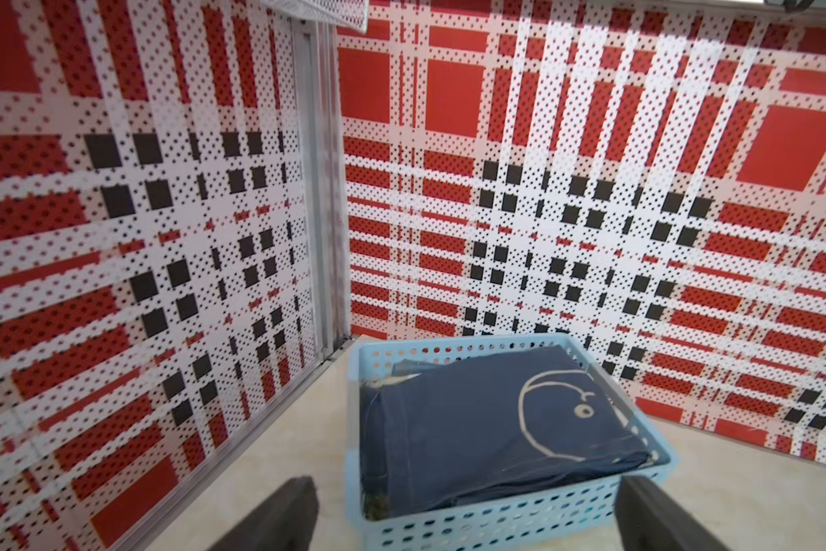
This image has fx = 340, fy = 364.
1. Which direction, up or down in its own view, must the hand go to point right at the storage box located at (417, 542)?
down
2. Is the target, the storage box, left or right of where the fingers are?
left
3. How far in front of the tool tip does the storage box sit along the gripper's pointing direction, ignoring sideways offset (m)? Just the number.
0.088
